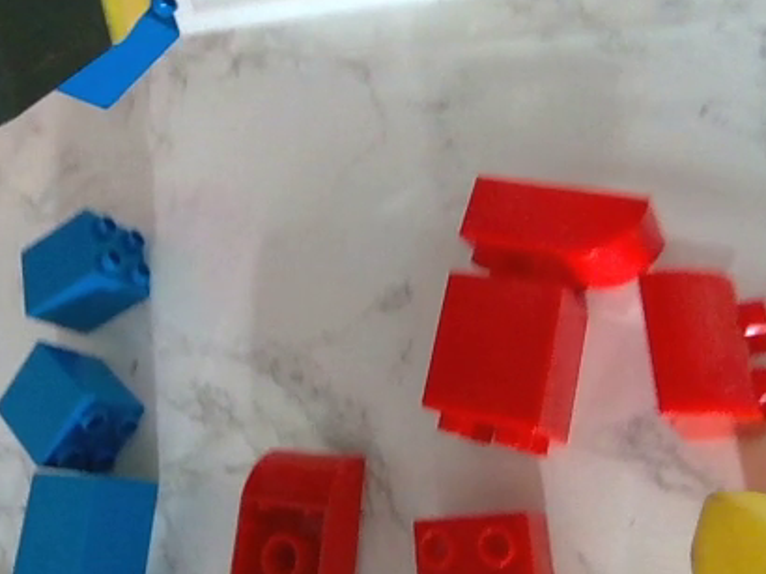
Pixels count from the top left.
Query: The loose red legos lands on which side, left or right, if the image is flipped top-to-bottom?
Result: right
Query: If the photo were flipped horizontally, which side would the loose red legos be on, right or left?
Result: left
